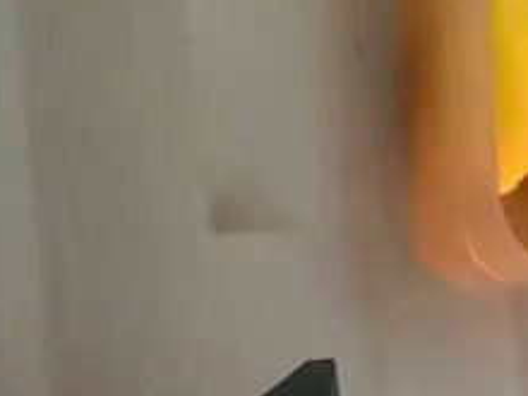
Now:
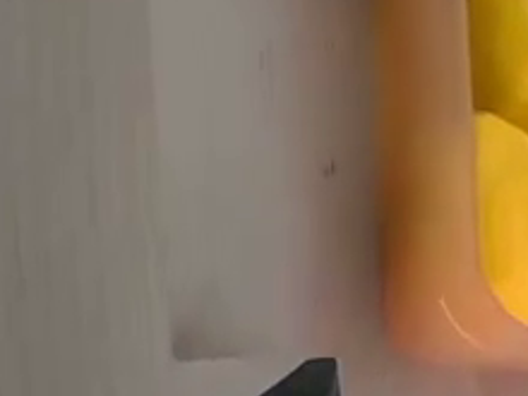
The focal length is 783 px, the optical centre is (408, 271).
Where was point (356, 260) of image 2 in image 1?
[384, 139]
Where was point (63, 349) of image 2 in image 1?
[116, 223]
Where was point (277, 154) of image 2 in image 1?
[307, 37]
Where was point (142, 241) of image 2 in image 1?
[183, 123]
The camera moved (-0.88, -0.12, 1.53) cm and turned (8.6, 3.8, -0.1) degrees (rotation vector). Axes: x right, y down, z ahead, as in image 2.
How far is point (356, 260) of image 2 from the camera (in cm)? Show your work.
Match in image 1: (384, 139)
Lens distortion: small
Without the rotation = (384, 139) rotated by (-8.6, -3.8, 0.1) degrees = (333, 257)
Disparity in x = 333 - 356 = -23 px
Pixels from centre = 333 - 408 = -75 px
Depth = (focal length * move right - pixels from centre * move ahead) / disparity = (783 * (-0.88) - (-75) * 1.53) / (-23) = (-689.04 - (-114.75)) / (-23) = -574.29 / (-23) = 25.0 cm
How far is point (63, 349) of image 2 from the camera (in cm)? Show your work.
Match in image 1: (116, 223)
Lens distortion: small
Without the rotation = (116, 223) rotated by (-8.6, -3.8, 0.1) degrees = (54, 341)
Disparity in x = 54 - 63 = -9 px, too small to triangulate
Depth by eye ~ 20.0 cm
